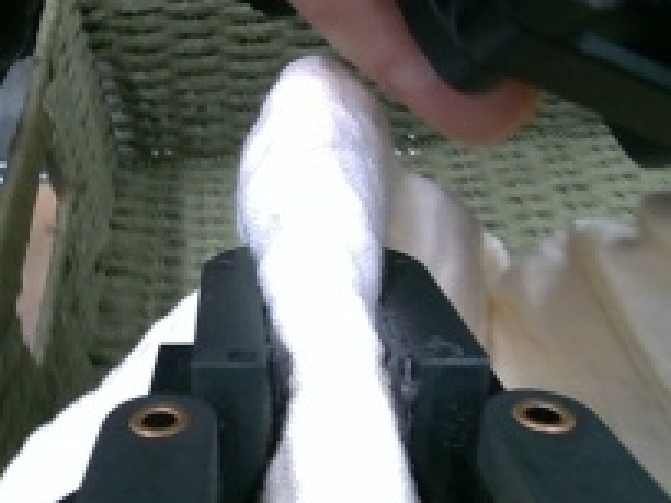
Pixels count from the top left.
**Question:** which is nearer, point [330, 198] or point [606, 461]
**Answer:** Point [606, 461].

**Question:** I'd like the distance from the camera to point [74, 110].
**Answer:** Roughly 29.3 centimetres.

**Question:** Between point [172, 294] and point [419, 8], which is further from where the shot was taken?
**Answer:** Point [172, 294] is farther.

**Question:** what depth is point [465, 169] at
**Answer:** Around 38.0 centimetres.

